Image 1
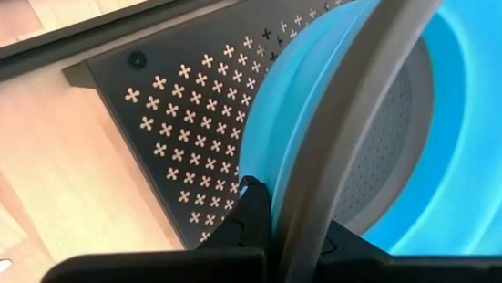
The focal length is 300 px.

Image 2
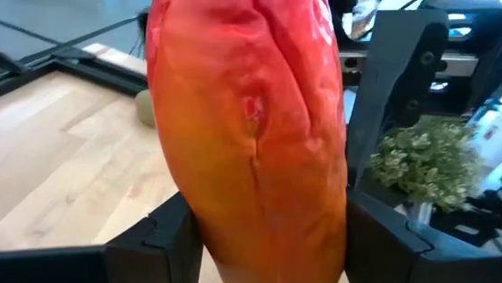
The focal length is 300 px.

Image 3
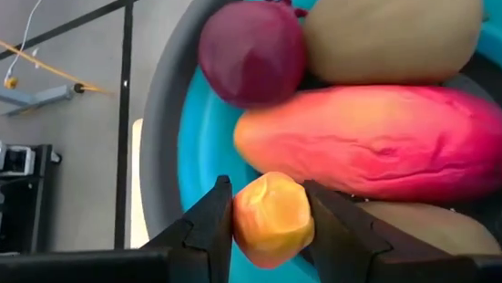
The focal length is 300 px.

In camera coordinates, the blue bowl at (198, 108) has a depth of fourteen centimetres.
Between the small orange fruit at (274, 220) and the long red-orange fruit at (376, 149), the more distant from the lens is the long red-orange fruit.
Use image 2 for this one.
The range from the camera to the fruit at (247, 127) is seven centimetres.
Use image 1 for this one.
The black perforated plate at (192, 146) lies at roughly seventeen centimetres from the camera.
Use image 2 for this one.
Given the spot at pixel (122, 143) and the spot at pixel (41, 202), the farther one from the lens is the spot at pixel (122, 143).
